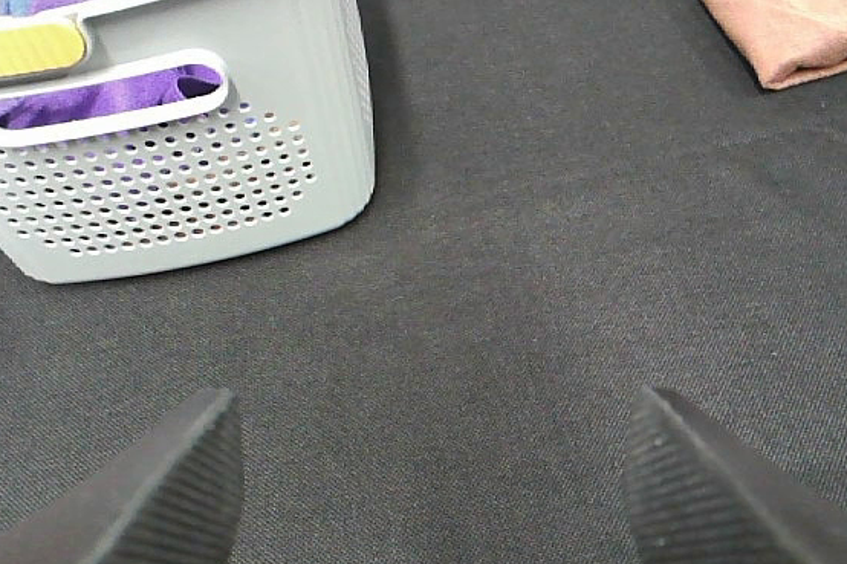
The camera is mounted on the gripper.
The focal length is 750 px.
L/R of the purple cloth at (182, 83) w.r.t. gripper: Left
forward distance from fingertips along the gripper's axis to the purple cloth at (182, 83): 0.286m
